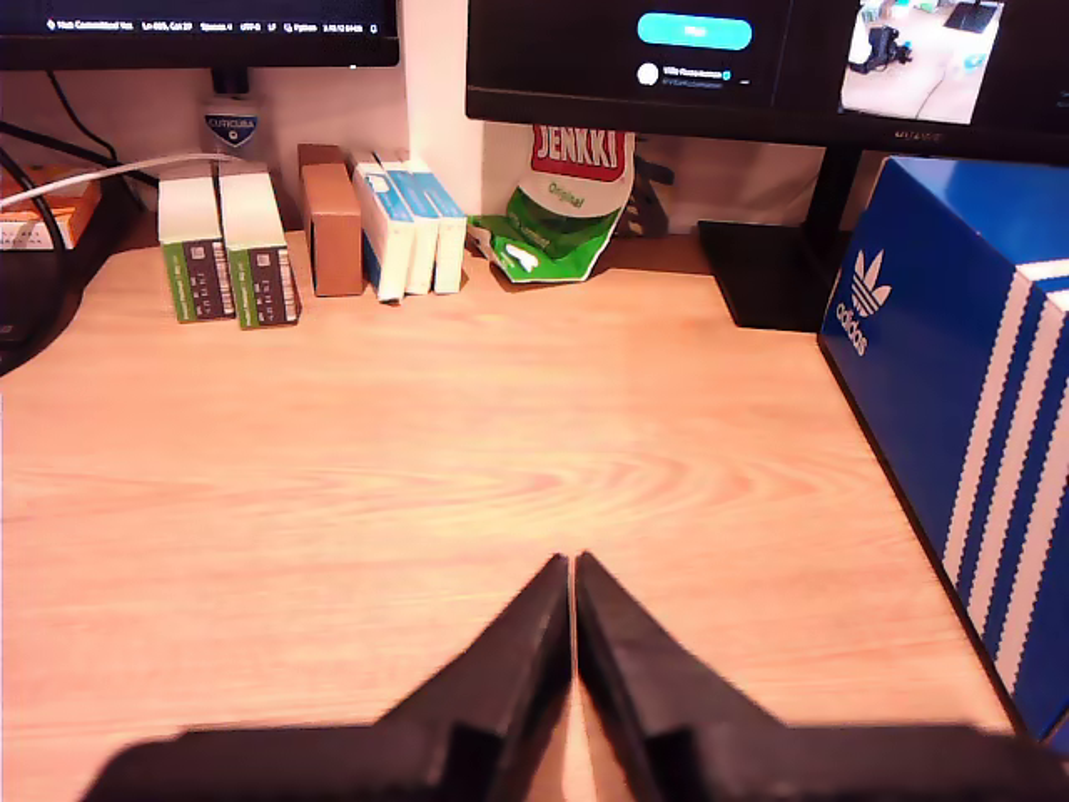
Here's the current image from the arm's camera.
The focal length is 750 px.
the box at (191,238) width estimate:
0.030 m
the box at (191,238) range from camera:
0.410 m
